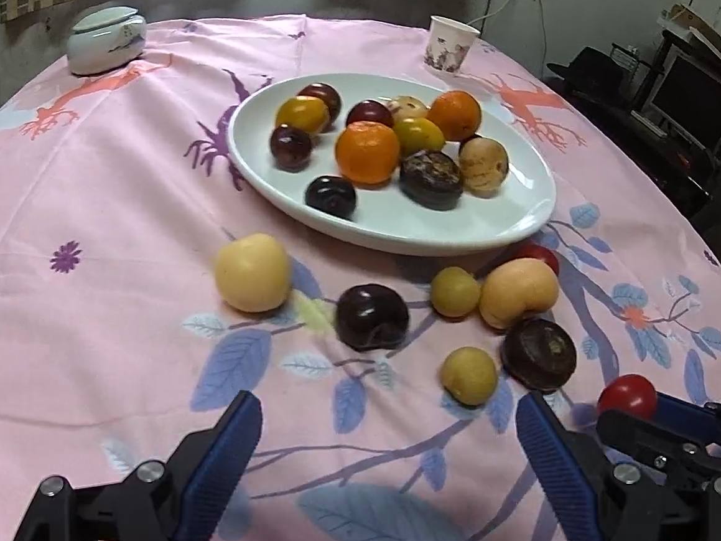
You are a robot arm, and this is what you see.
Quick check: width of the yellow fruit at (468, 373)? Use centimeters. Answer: 3cm
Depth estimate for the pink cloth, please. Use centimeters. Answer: 15cm
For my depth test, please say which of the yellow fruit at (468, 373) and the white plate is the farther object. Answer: the white plate
